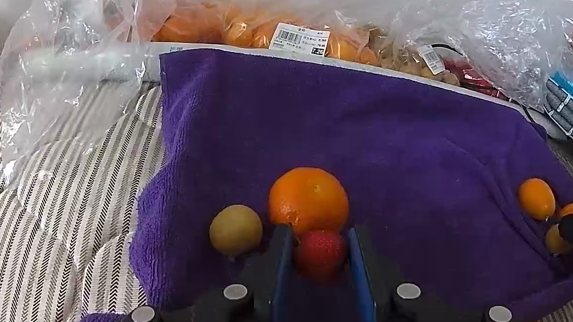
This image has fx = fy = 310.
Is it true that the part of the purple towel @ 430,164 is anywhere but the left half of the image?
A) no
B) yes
B
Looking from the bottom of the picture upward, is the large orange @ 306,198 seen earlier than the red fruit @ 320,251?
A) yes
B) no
B
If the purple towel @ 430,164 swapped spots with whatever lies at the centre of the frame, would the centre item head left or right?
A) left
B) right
B
